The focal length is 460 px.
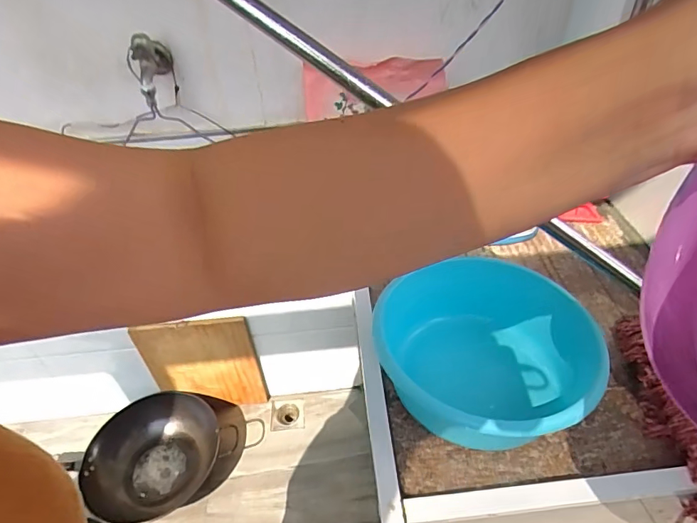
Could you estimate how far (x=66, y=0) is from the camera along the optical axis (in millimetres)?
746

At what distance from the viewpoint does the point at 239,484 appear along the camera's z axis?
1257 mm

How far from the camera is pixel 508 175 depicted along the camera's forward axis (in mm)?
175

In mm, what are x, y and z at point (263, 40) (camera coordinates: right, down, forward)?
(-132, -344, 708)

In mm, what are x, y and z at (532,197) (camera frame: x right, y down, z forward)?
(72, -25, 179)

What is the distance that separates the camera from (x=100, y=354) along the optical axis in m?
1.307

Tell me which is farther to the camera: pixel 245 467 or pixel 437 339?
pixel 245 467

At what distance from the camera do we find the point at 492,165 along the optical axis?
0.577ft

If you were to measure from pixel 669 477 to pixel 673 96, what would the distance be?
1.811ft

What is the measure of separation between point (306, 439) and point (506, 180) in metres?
1.319

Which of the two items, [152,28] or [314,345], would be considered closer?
[152,28]

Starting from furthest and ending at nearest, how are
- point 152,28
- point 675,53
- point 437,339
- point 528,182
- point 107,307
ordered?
point 152,28, point 437,339, point 107,307, point 528,182, point 675,53

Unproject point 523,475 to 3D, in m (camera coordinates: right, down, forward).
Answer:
(0.214, 0.261, 0.556)

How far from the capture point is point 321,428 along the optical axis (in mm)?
1374

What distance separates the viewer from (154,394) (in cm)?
135.3

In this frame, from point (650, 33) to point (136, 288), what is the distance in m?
0.221

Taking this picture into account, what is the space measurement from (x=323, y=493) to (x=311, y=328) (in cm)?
44.6

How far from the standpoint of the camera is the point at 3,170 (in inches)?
6.70

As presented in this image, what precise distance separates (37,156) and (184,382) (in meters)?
1.275

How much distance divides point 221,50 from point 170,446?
107.9 centimetres

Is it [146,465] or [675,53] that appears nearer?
[675,53]

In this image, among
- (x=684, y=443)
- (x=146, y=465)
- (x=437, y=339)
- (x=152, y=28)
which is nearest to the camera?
(x=684, y=443)

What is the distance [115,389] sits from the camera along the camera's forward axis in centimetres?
133.6
